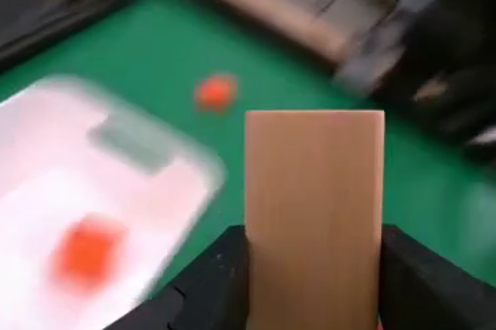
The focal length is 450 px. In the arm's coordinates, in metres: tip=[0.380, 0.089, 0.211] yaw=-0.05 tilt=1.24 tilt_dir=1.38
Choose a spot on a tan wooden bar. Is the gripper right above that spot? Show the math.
Tan wooden bar: pixel (314, 242)
Spot straight below the gripper: (307, 255)
Offset right in the picture ≈ -0.006 m
Offset up in the picture ≈ -0.008 m (measured in the arm's xy plane; from this camera angle, the point appears above the landing spot)
Picture right, in the arm's axes = (cos(yaw), sin(yaw)) = (cos(-0.05), sin(-0.05)) = (0.999, -0.050)
Picture up, in the arm's axes = (-sin(yaw), cos(yaw)) = (0.050, 0.999)
Move = offset right × picture right + offset up × picture up = -0.006 × (0.999, -0.050) + (-0.008) × (0.050, 0.999) = (-0.006, -0.008) m
Target = tip + move = (0.380, 0.089) + (-0.006, -0.008) = (0.374, 0.081) m
Distance to move = √((-0.006)² + (-0.008)²) = 0.010 m
Lined up (within 0.02 m)? 0.010 < 0.02, so yes
